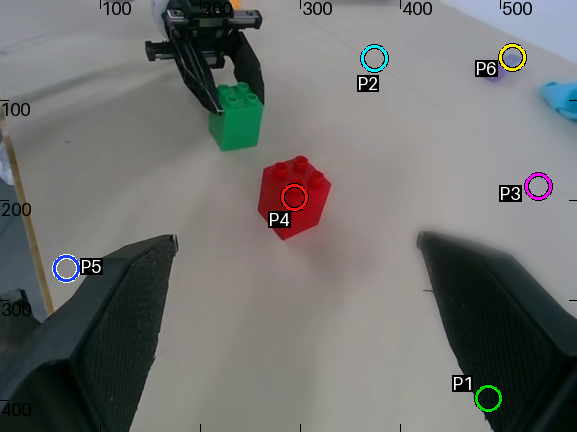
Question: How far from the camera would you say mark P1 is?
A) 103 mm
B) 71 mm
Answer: B

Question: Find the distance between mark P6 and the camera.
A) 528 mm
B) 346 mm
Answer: A

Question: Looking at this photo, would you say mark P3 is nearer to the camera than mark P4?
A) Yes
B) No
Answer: B

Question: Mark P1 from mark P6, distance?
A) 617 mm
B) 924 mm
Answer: A

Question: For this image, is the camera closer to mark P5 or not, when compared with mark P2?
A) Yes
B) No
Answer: A

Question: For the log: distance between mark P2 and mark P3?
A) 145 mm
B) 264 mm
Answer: B

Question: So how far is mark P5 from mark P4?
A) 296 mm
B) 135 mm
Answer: B

